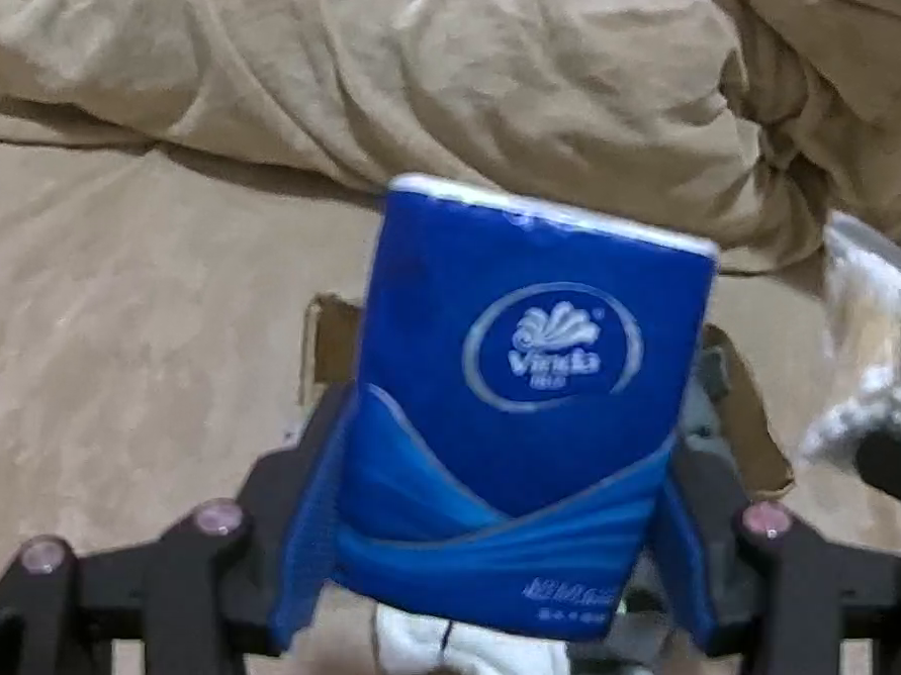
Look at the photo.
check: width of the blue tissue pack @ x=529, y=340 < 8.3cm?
yep
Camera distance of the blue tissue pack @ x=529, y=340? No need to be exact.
0.09m
